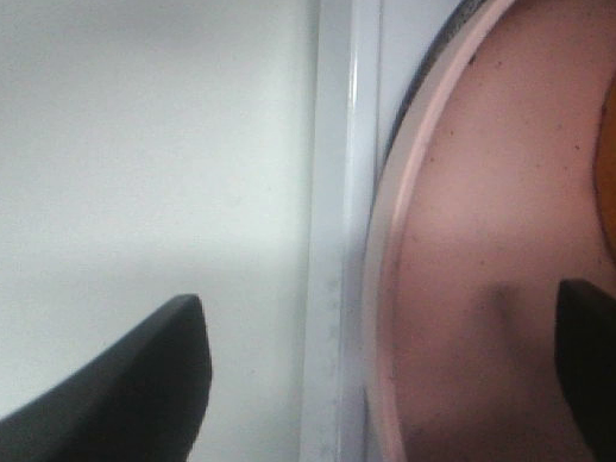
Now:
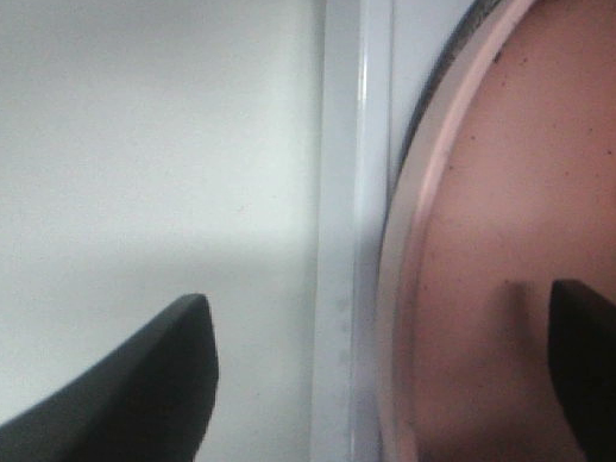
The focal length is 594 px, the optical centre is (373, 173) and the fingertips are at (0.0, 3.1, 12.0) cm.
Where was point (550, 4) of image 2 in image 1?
[522, 12]
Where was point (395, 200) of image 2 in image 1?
[381, 188]
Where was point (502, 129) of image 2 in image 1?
[478, 125]
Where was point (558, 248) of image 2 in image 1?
[530, 238]
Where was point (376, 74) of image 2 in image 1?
[365, 75]
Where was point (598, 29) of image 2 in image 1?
[567, 35]
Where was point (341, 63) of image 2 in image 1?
[334, 65]
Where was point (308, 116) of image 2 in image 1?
[302, 114]
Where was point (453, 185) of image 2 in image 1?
[434, 176]
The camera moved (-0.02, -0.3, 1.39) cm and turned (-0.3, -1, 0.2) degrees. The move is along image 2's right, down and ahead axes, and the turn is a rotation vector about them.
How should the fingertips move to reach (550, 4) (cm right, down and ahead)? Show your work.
Same point in image 1: (522, 12)
Lens distortion: small
Without the rotation = (522, 12) rotated by (0.3, 1, -0.2) degrees = (533, 7)
Disparity in x = 533 − 550 = -17 px
Pixels from centre = 533 − 373 = 160 px
Depth = (focal length × move right − pixels from centre × move ahead) / disparity = (594 × (-0.02) − 160 × 1.39) / (-17) = (-11.88 − 222.4) / (-17) = -234.28 / (-17) = 13.8 cm
Right of the camera = (x − centre x) × depth / focal length = (550 − 373) × 13.8 / 594 = 4.1 cm
Down from the camera = (y − centre y) × depth / focal length = (4 − 173) × 13.8 / 594 = -3.9 cm
From the fingertips = (right, down, depth) − fingertips = (4.1, -3.9, 13.8) − (0.0, 3.1, 12.0) = (4.1, -7.0, 1.8) cm
Between the fingers? no
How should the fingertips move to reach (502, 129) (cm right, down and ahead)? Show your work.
Same point in image 1: (478, 125)
Lens distortion: small
Without the rotation = (478, 125) rotated by (0.3, 1, -0.2) degrees = (489, 121)
Disparity in x = 489 − 502 = -13 px
Pixels from centre = 489 − 373 = 116 px
Depth = (focal length × move right − pixels from centre × move ahead) / disparity = (594 × (-0.02) − 116 × 1.39) / (-13) = (-11.88 − 161.24) / (-13) = -173.12 / (-13) = 13.3 cm
Right of the camera = (x − centre x) × depth / focal length = (502 − 373) × 13.3 / 594 = 2.9 cm
Down from the camera = (y − centre y) × depth / focal length = (129 − 173) × 13.3 / 594 = -1.0 cm
From the fingertips = (right, down, depth) − fingertips = (2.9, -1.0, 13.3) − (0.0, 3.1, 12.0) = (2.9, -4.1, 1.3) cm
Between the fingers? no
